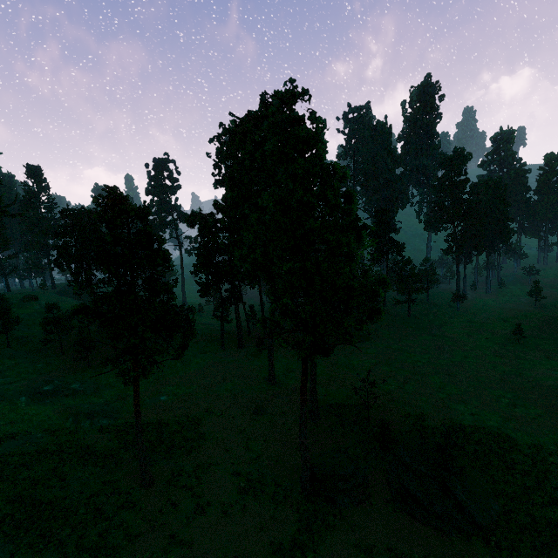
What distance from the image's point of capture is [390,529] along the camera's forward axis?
20484 millimetres

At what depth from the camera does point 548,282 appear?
7812 cm

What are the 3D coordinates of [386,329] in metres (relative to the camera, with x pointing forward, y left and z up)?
(60.91, -23.51, -10.94)

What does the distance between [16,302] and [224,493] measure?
6651 centimetres

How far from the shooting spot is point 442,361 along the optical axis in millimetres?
45594

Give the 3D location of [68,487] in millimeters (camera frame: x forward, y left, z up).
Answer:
(22656, 17098, -16957)

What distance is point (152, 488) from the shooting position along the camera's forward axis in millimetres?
23656

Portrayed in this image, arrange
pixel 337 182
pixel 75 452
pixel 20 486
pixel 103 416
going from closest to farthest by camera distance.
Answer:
pixel 337 182
pixel 20 486
pixel 75 452
pixel 103 416

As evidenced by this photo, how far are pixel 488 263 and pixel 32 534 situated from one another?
314 ft

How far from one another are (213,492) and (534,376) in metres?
43.1

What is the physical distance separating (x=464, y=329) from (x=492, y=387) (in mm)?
23309

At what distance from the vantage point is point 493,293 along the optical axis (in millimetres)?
76938

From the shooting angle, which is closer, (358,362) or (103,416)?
(103,416)

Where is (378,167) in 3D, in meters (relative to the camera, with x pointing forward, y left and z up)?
(79.00, -28.27, 31.48)

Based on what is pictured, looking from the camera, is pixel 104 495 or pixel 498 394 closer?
pixel 104 495

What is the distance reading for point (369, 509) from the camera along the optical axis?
72.5 feet

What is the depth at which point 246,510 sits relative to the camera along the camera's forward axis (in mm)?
22125

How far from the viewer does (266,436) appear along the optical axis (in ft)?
100

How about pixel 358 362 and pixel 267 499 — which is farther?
pixel 358 362

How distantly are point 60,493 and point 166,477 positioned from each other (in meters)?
7.72

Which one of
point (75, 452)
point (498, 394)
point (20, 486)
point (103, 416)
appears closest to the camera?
point (20, 486)

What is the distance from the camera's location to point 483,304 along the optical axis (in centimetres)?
6975

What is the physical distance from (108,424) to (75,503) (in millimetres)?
10587
